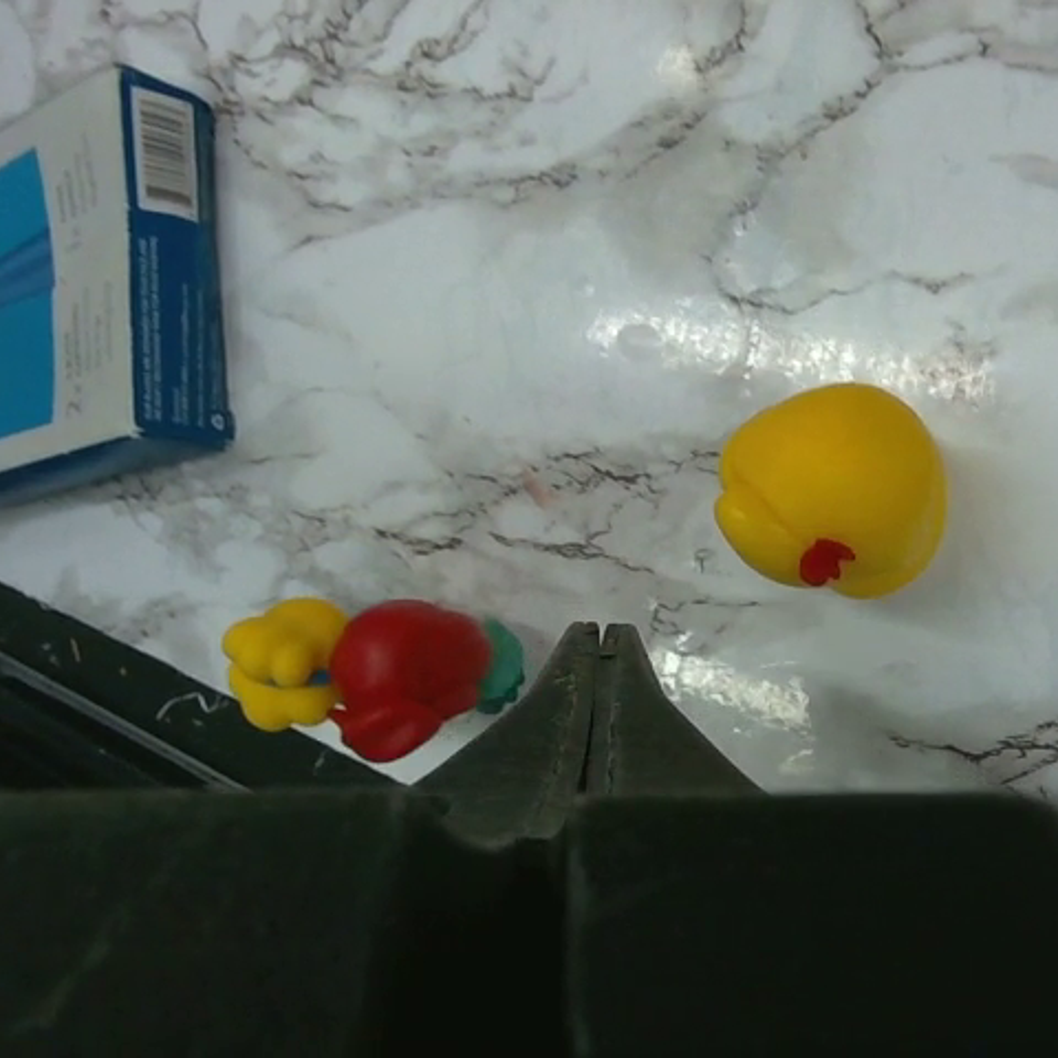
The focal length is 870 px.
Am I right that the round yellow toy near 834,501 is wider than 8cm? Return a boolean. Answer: False
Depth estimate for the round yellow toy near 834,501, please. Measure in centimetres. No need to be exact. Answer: 14cm.
